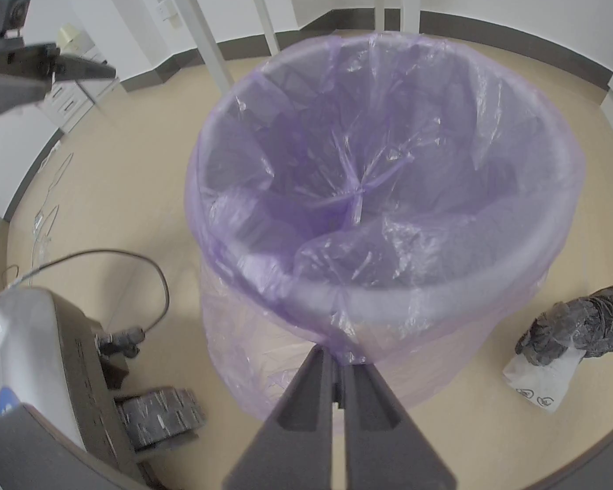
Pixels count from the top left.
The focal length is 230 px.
Q1. Work out how far pixel [442, 50] is from the camera's viewpoint.
A. 23.0 cm
B. 12.3 cm
A1. B. 12.3 cm

Q2. What's the 3D distance pixel [508, 73] to pixel [459, 148]?
A. 7.0 cm
B. 4.5 cm
A2. A. 7.0 cm

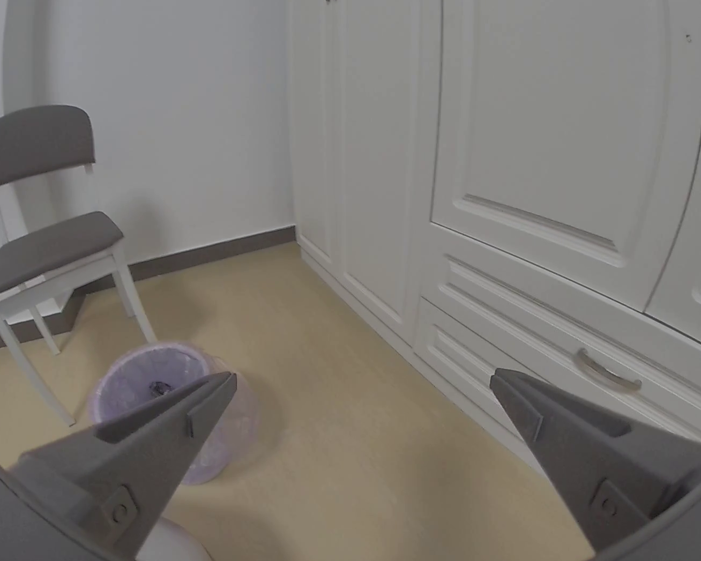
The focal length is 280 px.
Q3. Work out how far pixel [478, 26] is from the camera's viewpoint.
A. 52.4 cm
B. 29.3 cm
A3. B. 29.3 cm

Q4. What's the 3D distance pixel [359, 206] to pixel [478, 26]?
A. 104.6 cm
B. 210.5 cm
C. 52.0 cm
D. 25.9 cm
A4. C. 52.0 cm

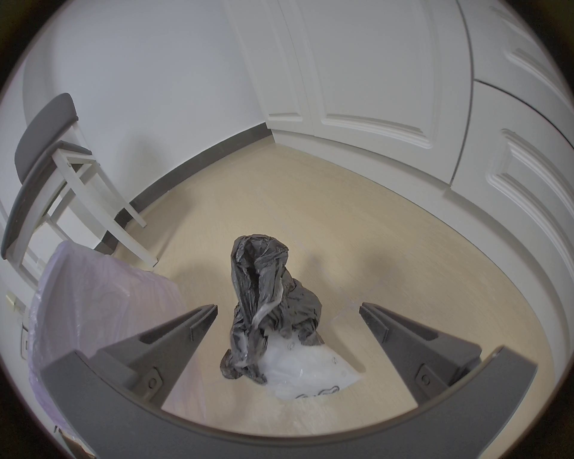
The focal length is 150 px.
Q5. Work out how far pixel [258, 295] is from the camera's viewpoint.
A. 14.4 cm
B. 9.9 cm
A5. B. 9.9 cm

Q6. What's the 3D distance pixel [347, 328] to pixel [215, 198]?
A. 11.5 cm
B. 32.2 cm
C. 53.9 cm
D. 19.3 cm
A6. C. 53.9 cm

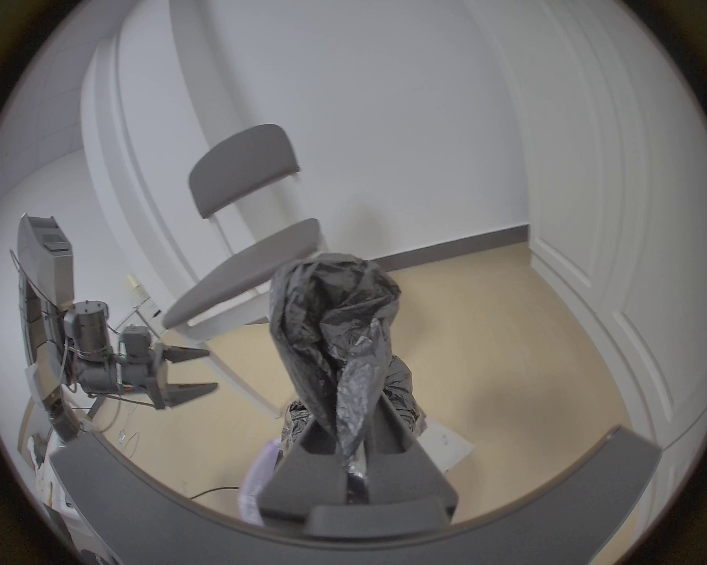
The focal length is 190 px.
Q7. Work out how far pixel [227, 279] is from the camera's viewpoint.
A. 45.4 cm
B. 31.0 cm
C. 66.5 cm
D. 97.4 cm
A7. B. 31.0 cm

Q8. What's the 3D distance pixel [227, 279] to pixel [360, 151]?
A. 36.0 cm
B. 72.3 cm
C. 145.2 cm
D. 291.6 cm
A8. B. 72.3 cm

